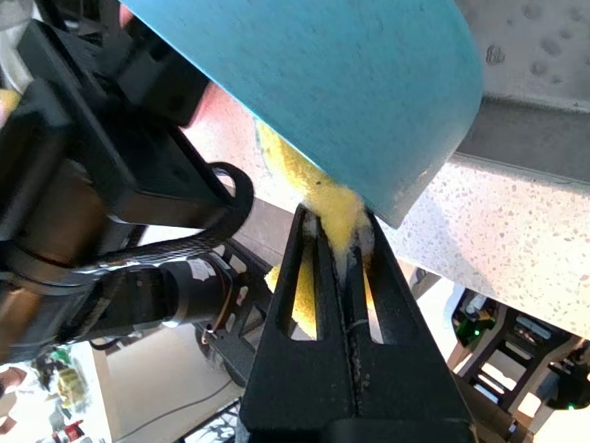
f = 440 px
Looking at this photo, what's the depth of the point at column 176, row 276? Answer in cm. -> 54.9 cm
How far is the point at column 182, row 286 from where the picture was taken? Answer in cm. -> 55.0 cm
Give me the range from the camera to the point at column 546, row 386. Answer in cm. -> 102.9 cm
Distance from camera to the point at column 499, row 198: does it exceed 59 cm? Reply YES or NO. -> NO
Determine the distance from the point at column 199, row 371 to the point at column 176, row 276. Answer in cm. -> 147.8 cm
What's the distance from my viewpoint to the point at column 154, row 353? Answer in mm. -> 2055 mm
